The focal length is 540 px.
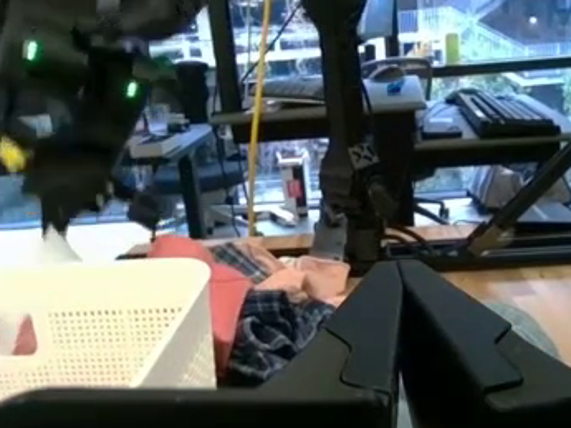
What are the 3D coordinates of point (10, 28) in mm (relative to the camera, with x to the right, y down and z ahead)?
(-216, -147, 439)

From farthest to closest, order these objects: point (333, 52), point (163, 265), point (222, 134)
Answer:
1. point (222, 134)
2. point (333, 52)
3. point (163, 265)

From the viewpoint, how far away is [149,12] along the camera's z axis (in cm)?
48.1

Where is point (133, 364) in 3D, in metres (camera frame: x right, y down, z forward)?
(-0.082, 0.082, 0.303)

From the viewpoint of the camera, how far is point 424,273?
9.4 centimetres

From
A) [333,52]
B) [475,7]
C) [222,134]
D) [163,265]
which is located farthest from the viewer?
[475,7]

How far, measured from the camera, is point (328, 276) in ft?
2.336

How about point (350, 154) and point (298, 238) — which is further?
point (298, 238)

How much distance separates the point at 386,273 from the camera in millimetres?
95

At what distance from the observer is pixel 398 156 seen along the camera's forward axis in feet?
3.639

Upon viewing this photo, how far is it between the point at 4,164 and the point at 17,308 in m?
0.249

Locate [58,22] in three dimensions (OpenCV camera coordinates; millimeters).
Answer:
(-191, -163, 468)

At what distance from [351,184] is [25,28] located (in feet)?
1.314

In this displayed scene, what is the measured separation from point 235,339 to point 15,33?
0.302 m

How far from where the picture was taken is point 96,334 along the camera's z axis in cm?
30.1

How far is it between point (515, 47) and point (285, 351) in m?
3.220

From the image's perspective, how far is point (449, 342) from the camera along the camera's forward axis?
67 mm

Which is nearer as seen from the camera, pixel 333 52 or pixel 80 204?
pixel 80 204

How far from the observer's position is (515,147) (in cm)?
106.8

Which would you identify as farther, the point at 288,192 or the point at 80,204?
the point at 288,192

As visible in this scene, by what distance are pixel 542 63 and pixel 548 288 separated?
9.826 feet

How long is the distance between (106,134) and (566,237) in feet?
2.133

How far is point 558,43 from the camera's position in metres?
3.098
